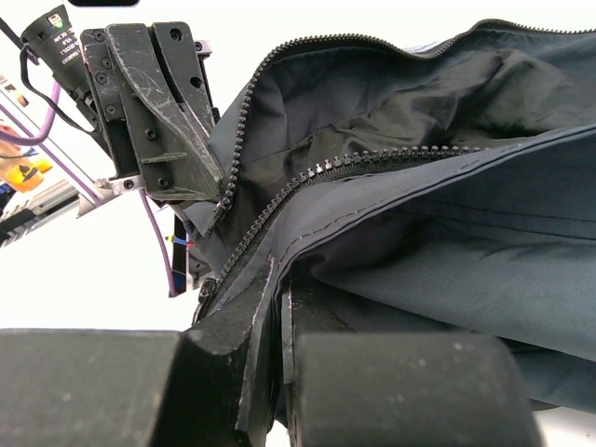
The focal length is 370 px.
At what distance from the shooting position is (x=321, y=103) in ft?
0.730

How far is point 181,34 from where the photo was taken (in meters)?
0.218

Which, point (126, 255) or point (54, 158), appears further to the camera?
point (54, 158)

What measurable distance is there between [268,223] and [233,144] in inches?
1.91

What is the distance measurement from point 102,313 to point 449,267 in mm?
477

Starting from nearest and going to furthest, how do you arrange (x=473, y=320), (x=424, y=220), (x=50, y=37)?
(x=473, y=320) → (x=424, y=220) → (x=50, y=37)

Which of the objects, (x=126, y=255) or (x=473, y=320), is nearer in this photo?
(x=473, y=320)

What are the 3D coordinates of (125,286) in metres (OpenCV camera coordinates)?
(-0.245, 0.081, 0.513)

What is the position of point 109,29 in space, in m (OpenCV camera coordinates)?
(-0.104, -0.110, 0.199)

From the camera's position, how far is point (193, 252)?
0.476 metres

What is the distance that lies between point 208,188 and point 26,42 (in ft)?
0.686

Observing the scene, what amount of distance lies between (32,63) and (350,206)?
31.1cm

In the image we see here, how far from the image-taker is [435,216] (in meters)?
0.181

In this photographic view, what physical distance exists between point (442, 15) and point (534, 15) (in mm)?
184

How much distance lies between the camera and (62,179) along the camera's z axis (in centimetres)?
91.1

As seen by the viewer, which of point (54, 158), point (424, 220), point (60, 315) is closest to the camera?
point (424, 220)

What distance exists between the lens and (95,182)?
2.466 feet

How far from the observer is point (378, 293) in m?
0.165

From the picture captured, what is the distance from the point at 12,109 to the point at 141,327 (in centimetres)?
50.8

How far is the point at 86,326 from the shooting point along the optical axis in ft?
1.607

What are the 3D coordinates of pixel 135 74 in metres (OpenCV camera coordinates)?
(-0.090, -0.085, 0.200)

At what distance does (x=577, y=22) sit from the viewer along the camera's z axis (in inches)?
19.12

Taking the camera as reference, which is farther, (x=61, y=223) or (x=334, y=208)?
(x=61, y=223)
